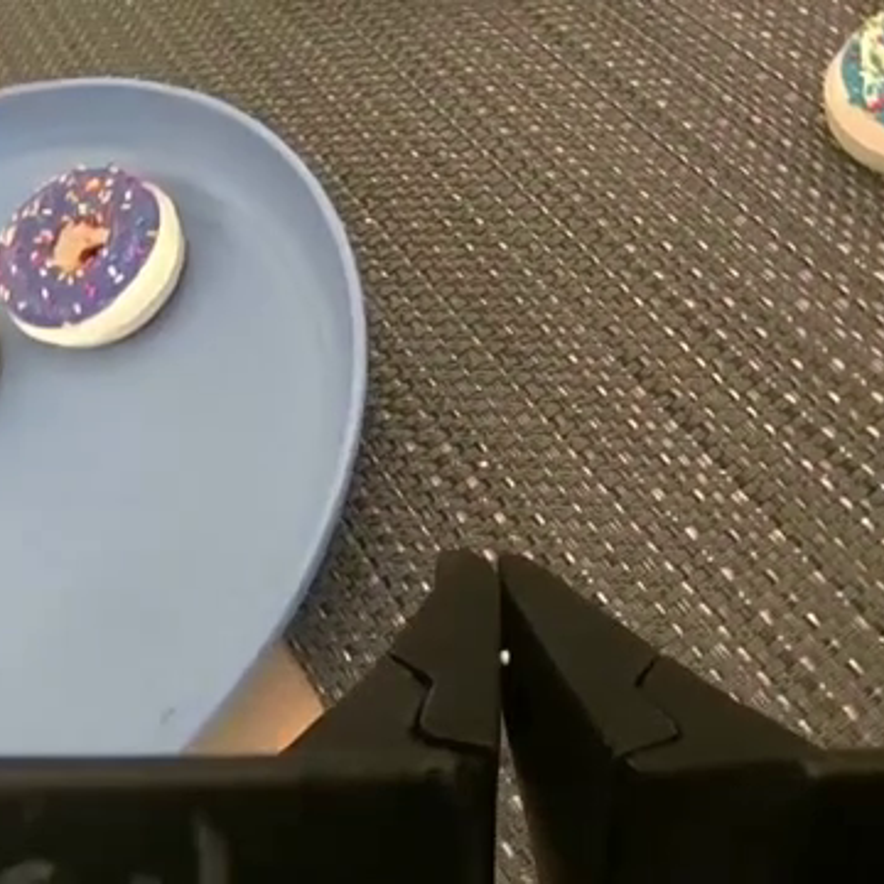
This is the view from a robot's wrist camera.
2 cm of clearance, enough for the small blue-iced sprinkled donut seen at (89, 246)? (Y/N)
N
Give the 3D distance separating the blue plate seen at (3, 593) and the small blue-iced sprinkled donut seen at (89, 246).
Best guess: 8.5 cm.
